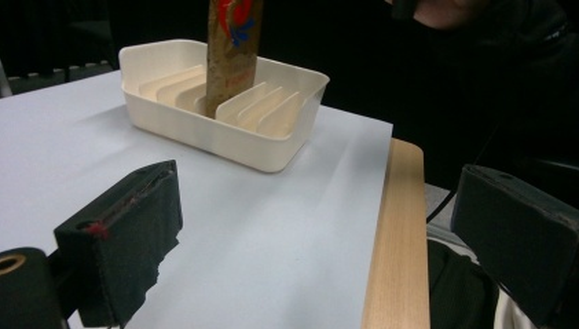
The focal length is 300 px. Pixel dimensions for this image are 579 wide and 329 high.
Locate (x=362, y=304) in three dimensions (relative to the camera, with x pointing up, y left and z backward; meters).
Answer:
(-0.103, -0.054, -0.218)

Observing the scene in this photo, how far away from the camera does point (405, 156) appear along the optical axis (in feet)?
1.564

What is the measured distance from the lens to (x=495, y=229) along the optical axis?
69 mm

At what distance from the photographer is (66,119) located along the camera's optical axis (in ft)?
1.214

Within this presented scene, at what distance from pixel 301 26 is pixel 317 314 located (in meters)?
0.877

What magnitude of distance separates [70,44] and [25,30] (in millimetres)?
251

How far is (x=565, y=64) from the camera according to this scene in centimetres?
29.8

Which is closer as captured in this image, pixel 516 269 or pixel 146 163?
pixel 516 269

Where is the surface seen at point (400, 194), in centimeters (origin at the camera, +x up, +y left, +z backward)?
(-3.9, -14.2, -38.1)

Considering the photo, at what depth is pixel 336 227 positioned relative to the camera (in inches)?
11.20

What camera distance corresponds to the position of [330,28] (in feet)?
2.848

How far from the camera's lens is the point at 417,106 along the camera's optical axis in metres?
0.877

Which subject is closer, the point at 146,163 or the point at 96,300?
the point at 96,300

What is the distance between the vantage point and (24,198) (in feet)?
0.819

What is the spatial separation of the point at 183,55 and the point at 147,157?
7.15 inches

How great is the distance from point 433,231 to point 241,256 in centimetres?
116.5

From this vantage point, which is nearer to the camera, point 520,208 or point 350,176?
point 520,208
